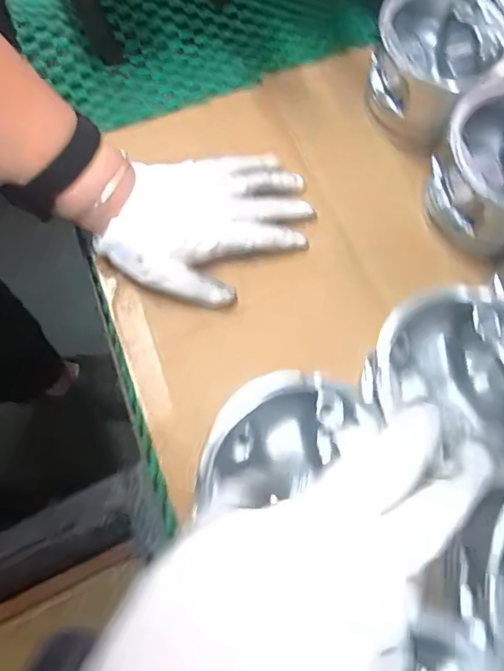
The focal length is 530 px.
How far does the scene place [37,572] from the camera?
1010 mm

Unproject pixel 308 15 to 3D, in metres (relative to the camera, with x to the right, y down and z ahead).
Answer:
(0.061, -0.354, 0.517)

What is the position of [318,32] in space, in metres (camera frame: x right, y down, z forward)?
(0.071, -0.330, 0.511)

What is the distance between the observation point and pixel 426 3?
0.396 meters

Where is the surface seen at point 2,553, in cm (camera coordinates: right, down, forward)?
(-20.1, 16.8, 52.1)

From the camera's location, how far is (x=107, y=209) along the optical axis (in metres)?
0.402

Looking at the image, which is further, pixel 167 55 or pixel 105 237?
pixel 167 55

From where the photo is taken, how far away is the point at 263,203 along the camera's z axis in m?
0.438

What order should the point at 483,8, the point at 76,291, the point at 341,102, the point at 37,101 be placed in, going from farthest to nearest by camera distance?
the point at 76,291 > the point at 341,102 > the point at 483,8 > the point at 37,101

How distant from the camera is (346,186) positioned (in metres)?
0.465

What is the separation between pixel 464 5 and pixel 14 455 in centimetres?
122.5

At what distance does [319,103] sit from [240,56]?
104 mm

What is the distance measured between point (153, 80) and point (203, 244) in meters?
0.208

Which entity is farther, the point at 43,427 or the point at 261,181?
the point at 43,427

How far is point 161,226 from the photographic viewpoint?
420 mm

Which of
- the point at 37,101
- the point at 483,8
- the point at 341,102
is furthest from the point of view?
the point at 341,102

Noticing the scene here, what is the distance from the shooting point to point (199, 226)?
426 millimetres

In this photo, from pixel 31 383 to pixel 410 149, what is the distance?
0.858 m

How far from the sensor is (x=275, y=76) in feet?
1.606

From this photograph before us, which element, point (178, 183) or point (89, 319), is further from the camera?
point (89, 319)

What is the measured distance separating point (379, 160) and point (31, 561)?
0.879m

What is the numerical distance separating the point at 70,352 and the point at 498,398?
3.407 ft

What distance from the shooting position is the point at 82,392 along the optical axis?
1303mm
